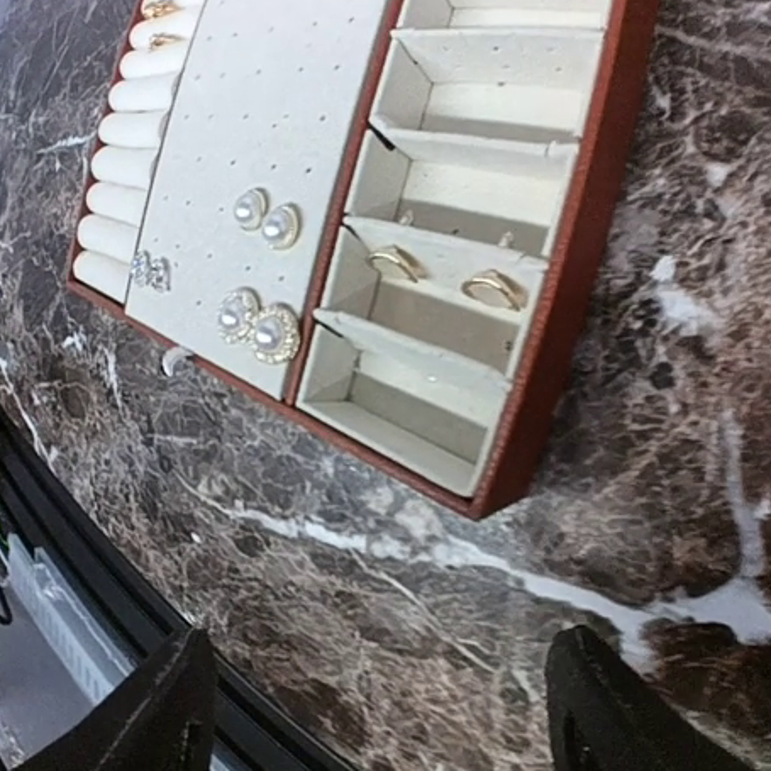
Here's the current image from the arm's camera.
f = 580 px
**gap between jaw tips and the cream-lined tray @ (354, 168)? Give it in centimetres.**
10.8 centimetres

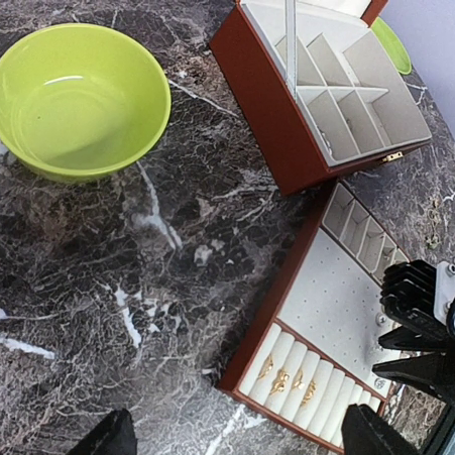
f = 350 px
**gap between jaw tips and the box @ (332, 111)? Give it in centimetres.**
30.6 centimetres

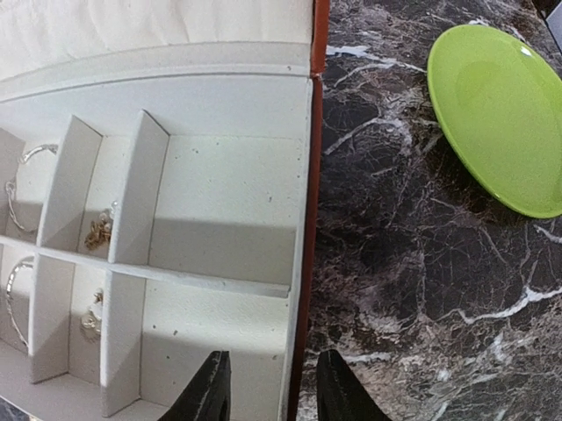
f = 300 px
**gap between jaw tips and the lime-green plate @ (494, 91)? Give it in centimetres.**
22.0 centimetres

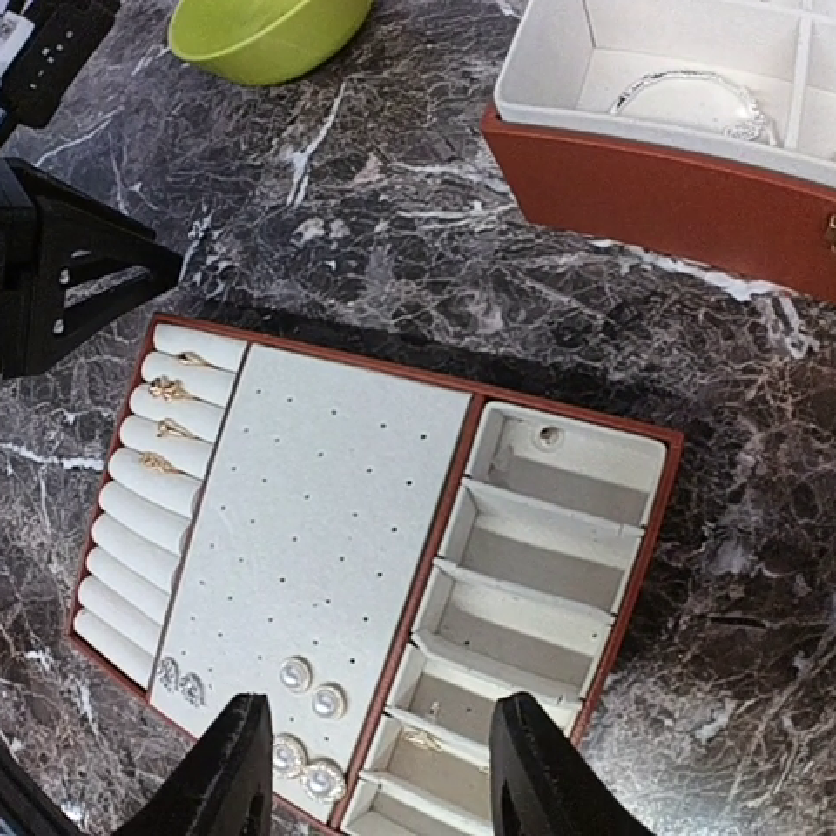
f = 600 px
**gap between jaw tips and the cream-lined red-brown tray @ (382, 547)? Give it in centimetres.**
8.4 centimetres

